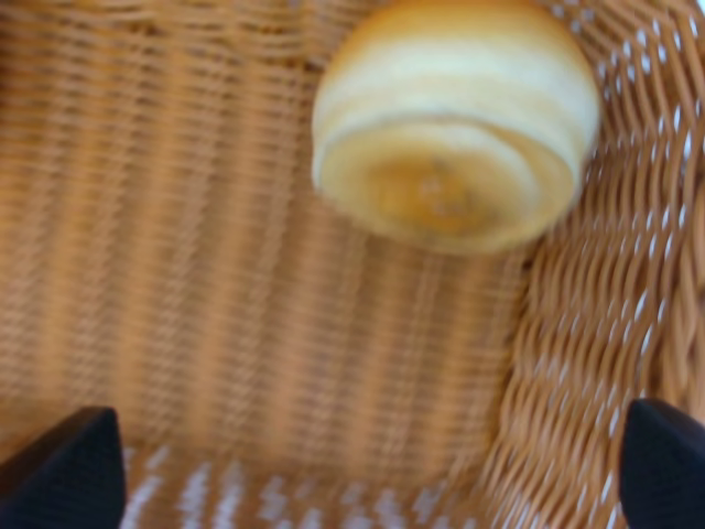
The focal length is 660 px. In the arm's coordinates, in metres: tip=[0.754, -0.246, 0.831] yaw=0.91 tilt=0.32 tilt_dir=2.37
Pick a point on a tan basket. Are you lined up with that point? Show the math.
Tan basket: pixel (304, 371)
Spot straight below the gripper: (352, 336)
Gap right in the image ~ -0.016 m
Gap up in the image ~ -0.012 m
Image right, in the arm's axes = (cos(yaw), sin(yaw)) = (cos(0.91), sin(0.91)) = (0.614, 0.790)
Image up, in the arm's axes = (-sin(yaw), cos(yaw)) = (-0.790, 0.614)
Move = gap right * image right + gap up * image up = -0.016 * (0.614, 0.790) + (-0.012) * (-0.790, 0.614) = (0.000, -0.020) m
Target = tip + move = (0.754, -0.246) + (0.000, -0.020) = (0.754, -0.266) m
Length of the move = sqrt(0.000**2 + (-0.020)**2) = 0.02000 m
Lined up (within 0.02 m)? 0.02000 >= 0.02, so no
